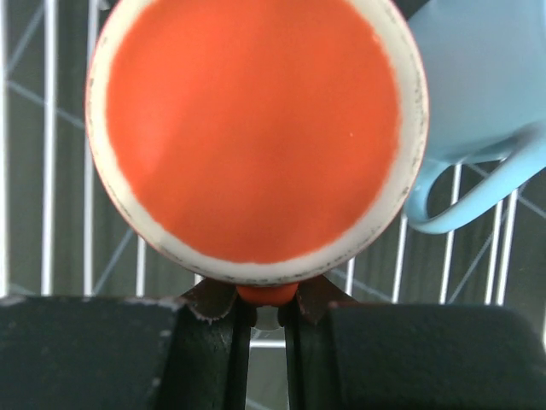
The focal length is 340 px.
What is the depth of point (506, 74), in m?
0.11
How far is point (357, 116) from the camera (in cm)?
6.3
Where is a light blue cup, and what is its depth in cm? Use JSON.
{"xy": [482, 77], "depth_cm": 11.5}
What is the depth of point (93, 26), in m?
0.19
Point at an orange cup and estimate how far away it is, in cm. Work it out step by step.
Location: (256, 128)
Edge pixels: (90, 142), (426, 142)
Apparent span = 426 - 90 = 336 px
Real span ≈ 6.8 cm
Distance from the camera = focal length * real span / apparent span = 340 * 6.8 / 336 = 6.9 cm
